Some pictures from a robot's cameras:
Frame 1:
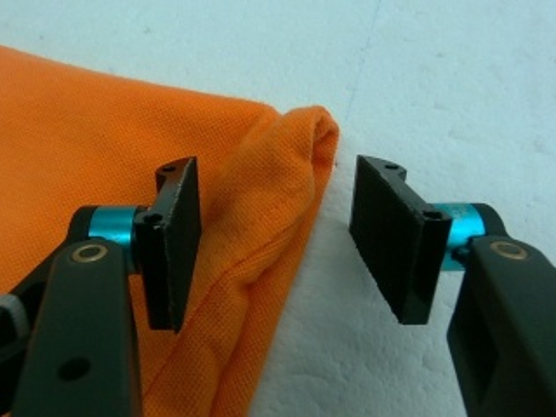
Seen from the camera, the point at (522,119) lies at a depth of 12.7 centimeters.
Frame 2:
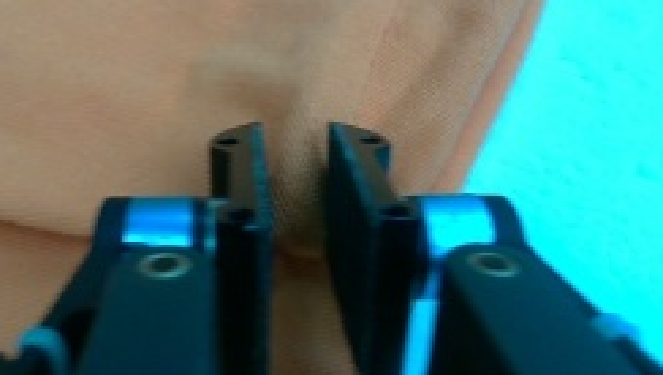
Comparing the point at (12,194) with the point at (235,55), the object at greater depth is the point at (235,55).
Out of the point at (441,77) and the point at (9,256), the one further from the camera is the point at (441,77).
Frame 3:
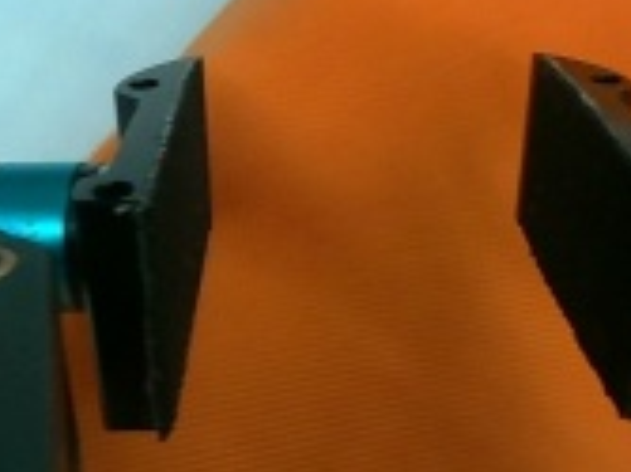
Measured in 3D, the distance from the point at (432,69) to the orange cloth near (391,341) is 4.6 centimeters.
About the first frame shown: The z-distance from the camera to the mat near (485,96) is 13.0 centimeters.
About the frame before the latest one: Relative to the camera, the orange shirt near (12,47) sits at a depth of 11.7 centimeters.
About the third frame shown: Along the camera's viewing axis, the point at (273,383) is 13.0 centimeters out.
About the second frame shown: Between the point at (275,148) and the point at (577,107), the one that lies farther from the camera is the point at (577,107).
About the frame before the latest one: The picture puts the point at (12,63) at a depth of 11.5 centimeters.
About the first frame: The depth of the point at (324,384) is 9.7 centimeters.
